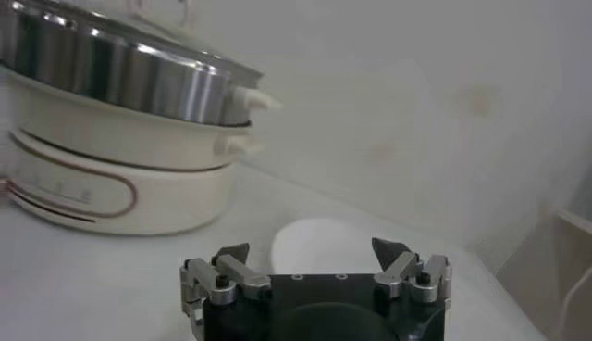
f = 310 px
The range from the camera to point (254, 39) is 27 inches.
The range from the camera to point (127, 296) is 11 inches.
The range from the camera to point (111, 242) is 13 inches.
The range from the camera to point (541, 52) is 24 inches.
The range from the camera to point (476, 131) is 26 inches.
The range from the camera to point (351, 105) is 27 inches.
